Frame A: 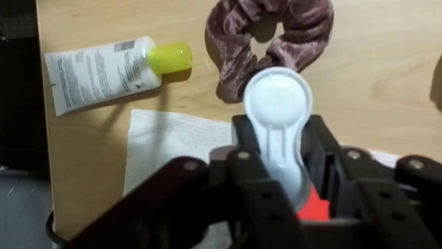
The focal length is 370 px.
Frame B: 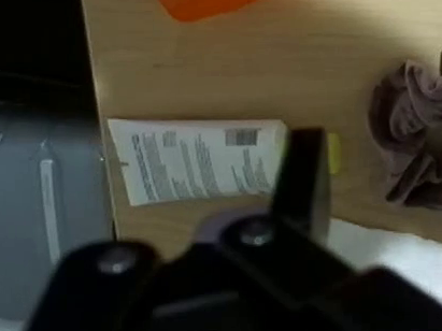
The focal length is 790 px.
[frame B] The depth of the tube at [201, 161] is 43.2 centimetres.
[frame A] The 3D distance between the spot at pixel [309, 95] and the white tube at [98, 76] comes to 18.4 centimetres.
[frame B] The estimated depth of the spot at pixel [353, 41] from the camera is 40.1 centimetres.
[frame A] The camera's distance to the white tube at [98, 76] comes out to 28.7 centimetres.
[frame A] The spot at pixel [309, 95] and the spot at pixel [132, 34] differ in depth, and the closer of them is the spot at pixel [309, 95].
